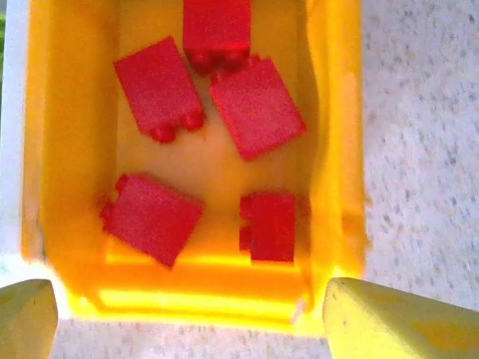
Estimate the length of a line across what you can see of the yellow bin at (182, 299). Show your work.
Actual size ≈ 12.0 cm
Opposite edges: (26, 123), (361, 123)
Size in pixels = 361 − 26 = 335 px
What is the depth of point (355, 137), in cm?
13.0
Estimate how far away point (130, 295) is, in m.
0.173
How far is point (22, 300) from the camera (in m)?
0.077
